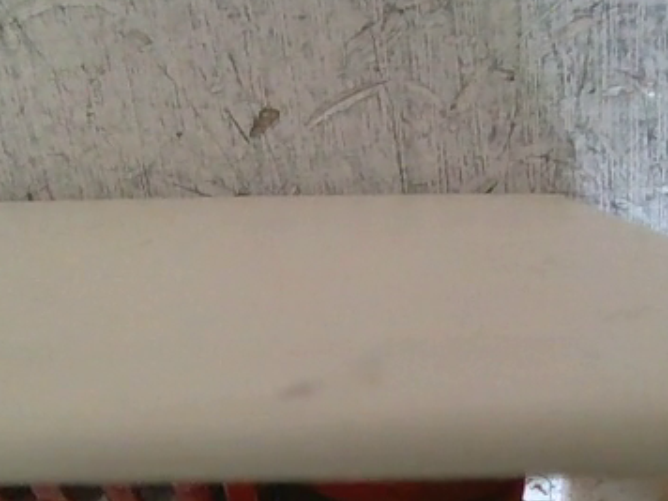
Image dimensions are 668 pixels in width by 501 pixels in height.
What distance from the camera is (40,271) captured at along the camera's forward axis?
74 mm

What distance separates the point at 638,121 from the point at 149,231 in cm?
6.3

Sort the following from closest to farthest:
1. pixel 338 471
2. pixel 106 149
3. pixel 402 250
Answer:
1. pixel 338 471
2. pixel 402 250
3. pixel 106 149

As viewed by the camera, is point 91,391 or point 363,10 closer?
point 91,391

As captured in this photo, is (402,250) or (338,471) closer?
(338,471)

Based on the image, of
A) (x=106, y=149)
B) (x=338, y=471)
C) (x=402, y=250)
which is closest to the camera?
(x=338, y=471)

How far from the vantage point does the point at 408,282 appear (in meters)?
0.07

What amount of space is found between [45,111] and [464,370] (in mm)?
72

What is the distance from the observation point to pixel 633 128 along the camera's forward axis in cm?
9.3

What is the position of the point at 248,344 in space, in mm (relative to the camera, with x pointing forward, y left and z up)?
(55, 6, -7)

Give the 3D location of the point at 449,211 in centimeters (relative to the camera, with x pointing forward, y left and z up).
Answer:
(9.0, -1.4, 0.5)

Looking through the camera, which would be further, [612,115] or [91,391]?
[612,115]

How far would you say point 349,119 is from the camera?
9.6 cm

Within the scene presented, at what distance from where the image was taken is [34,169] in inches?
3.95

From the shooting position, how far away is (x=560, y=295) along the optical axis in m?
0.06

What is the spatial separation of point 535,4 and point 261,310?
0.06 metres

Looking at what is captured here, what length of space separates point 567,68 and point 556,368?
0.06 metres

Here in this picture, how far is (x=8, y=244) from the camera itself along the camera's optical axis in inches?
3.29

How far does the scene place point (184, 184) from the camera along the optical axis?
0.10 metres

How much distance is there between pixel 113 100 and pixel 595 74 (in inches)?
2.42

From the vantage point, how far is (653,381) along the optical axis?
46mm

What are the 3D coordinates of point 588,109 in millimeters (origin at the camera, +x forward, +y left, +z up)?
(93, -33, 18)
